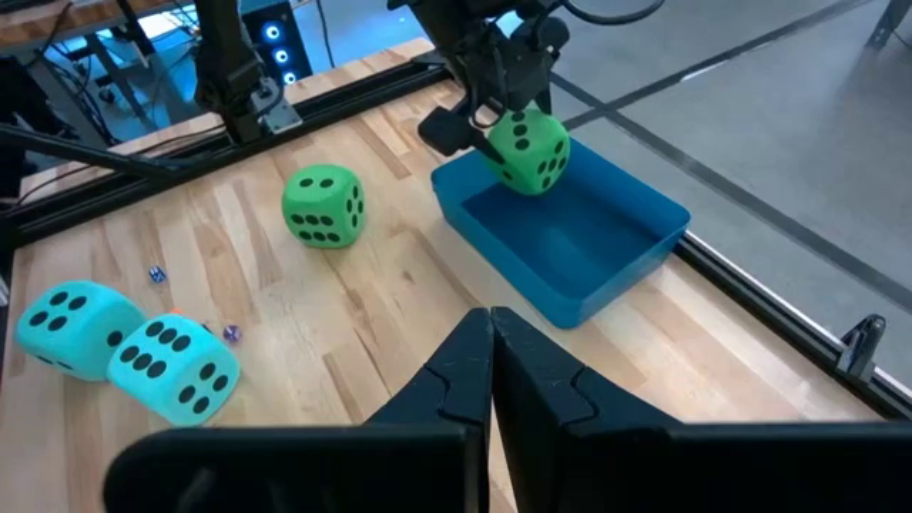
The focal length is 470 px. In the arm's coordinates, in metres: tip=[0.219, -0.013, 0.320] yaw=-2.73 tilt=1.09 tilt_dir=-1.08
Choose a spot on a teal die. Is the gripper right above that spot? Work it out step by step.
Teal die: at (175, 369)
Spot straight below the gripper: below the picture
Gap right in the picture ≈ -0.297 m
Gap up in the picture ≈ 0.133 m
Picture right, in the arm's axes = (cos(yaw), sin(yaw)) = (cos(-2.73), sin(-2.73)) = (-0.916, -0.400)
Picture up, in the arm's axes = (-sin(yaw), cos(yaw)) = (0.400, -0.916)
Move = gap right × picture right + gap up × picture up = -0.297 × (-0.916, -0.400) + 0.133 × (0.400, -0.916) = (0.325, -0.003) m
New position = tip + move = (0.219, -0.013) + (0.325, -0.003) = (0.544, -0.016) m
Distance to move = √(0.325² + (-0.003)²) = 0.325 m
Lined up (within 0.02 m)? 0.325 ≥ 0.02, so no
